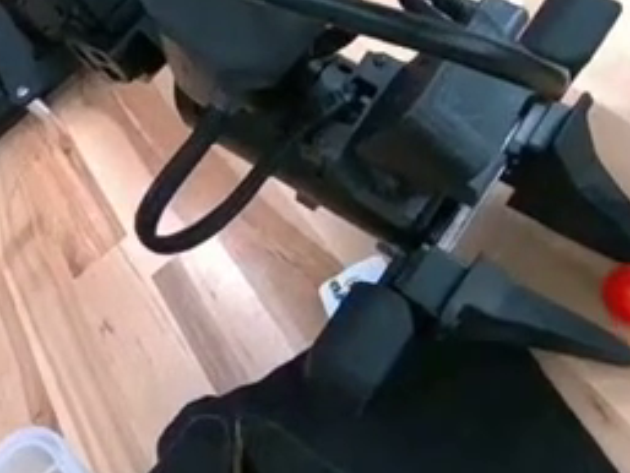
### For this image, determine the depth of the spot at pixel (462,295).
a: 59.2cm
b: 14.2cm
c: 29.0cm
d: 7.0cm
c

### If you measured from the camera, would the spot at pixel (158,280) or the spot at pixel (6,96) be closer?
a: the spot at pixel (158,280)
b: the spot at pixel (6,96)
a

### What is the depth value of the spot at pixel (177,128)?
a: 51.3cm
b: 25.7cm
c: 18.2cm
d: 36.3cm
a

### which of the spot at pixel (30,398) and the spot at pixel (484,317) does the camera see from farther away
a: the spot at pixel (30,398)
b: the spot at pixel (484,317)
a

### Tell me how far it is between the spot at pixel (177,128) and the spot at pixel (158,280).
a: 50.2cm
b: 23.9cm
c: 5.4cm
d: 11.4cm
d

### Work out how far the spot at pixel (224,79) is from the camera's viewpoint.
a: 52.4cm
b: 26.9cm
b

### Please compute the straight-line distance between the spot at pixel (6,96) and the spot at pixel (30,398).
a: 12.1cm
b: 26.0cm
b

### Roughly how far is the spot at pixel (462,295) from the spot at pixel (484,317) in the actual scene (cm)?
1.3cm.

